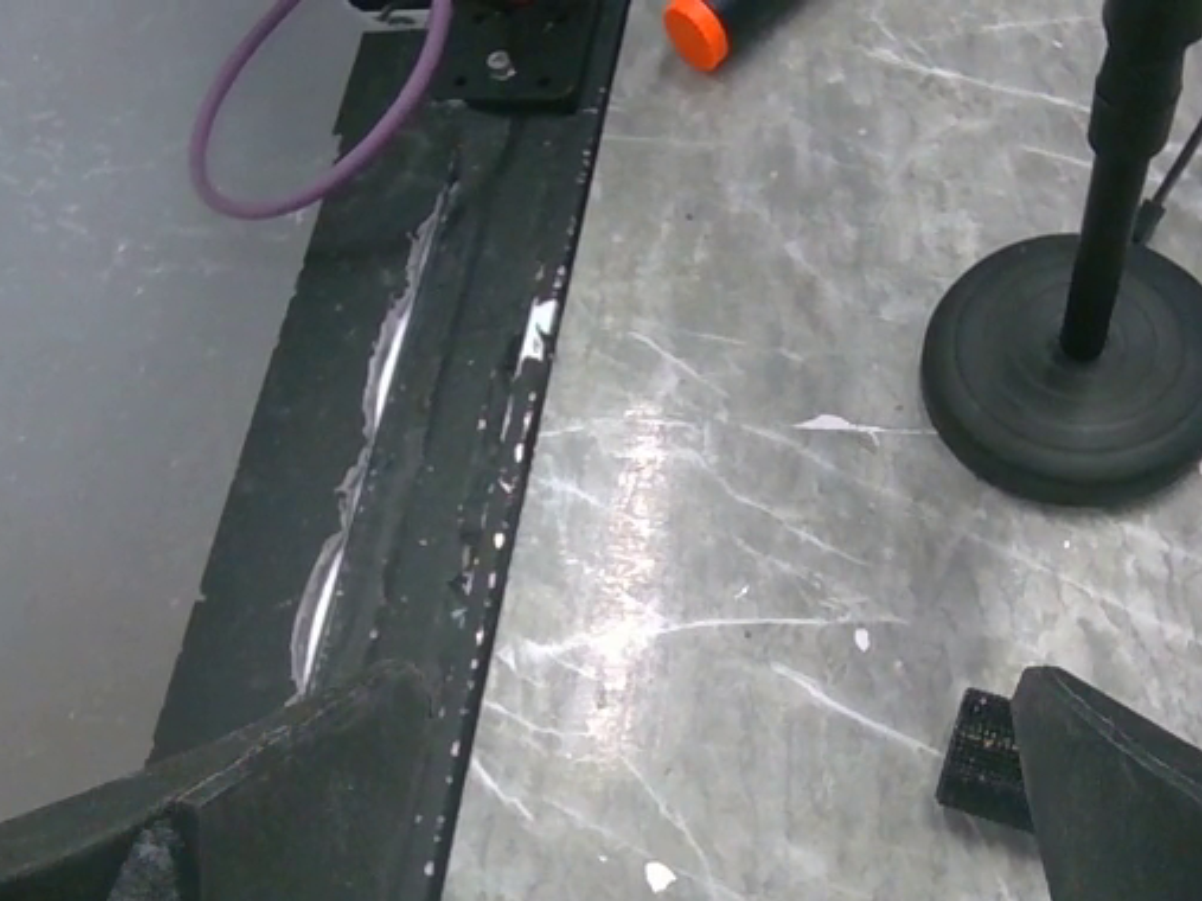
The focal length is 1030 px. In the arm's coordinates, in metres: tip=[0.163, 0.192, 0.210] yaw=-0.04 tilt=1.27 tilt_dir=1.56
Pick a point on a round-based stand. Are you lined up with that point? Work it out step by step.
Round-based stand: pixel (1070, 432)
Spot straight below the gripper: (794, 864)
Error right in the picture ≈ 0.102 m
Error up in the picture ≈ 0.147 m
Picture right, in the arm's axes = (cos(yaw), sin(yaw)) = (cos(-0.04), sin(-0.04)) = (0.999, -0.040)
Picture up, in the arm's axes = (-sin(yaw), cos(yaw)) = (0.040, 0.999)
Move = error right × picture right + error up × picture up = 0.102 × (0.999, -0.040) + 0.147 × (0.040, 0.999) = (0.108, 0.143) m
New position = tip + move = (0.163, 0.192) + (0.108, 0.143) = (0.271, 0.335) m
Distance to move = √(0.108² + 0.143²) = 0.179 m
Lined up (within 0.02 m)? 0.179 ≥ 0.02, so no
